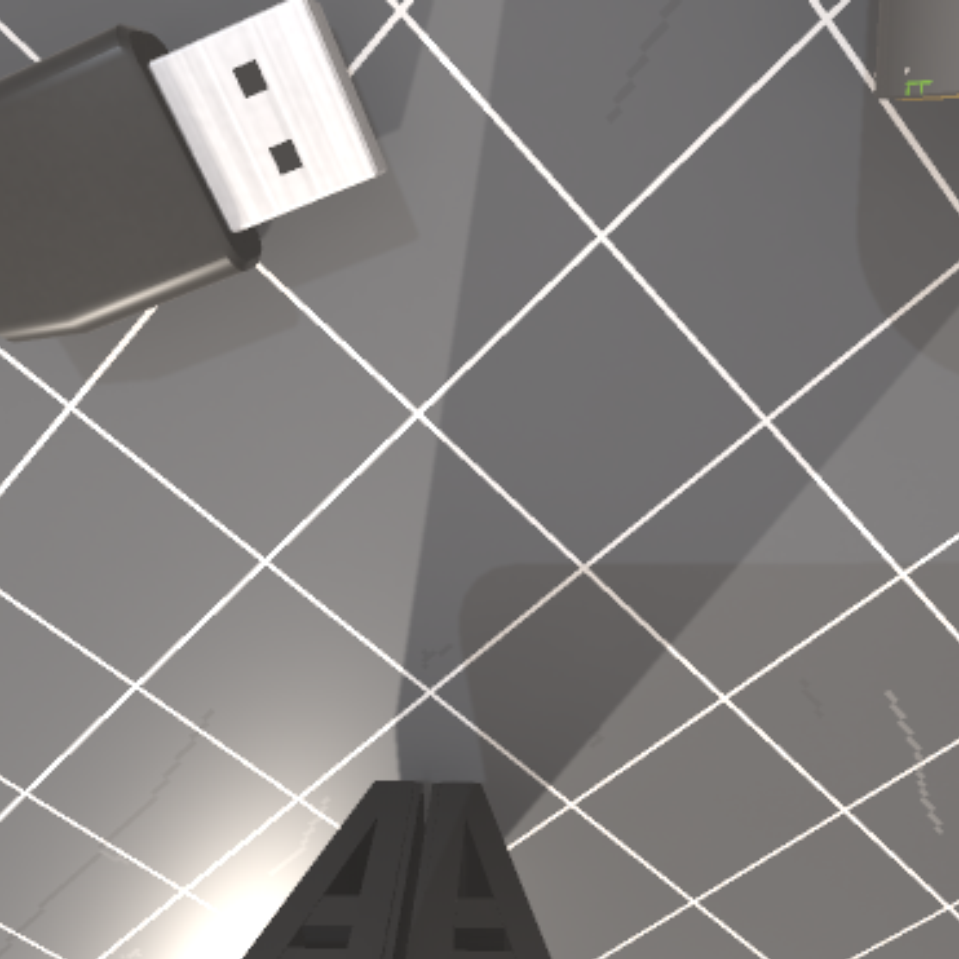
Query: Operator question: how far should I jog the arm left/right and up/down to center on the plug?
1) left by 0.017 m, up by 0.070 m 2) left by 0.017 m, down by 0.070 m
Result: 1)
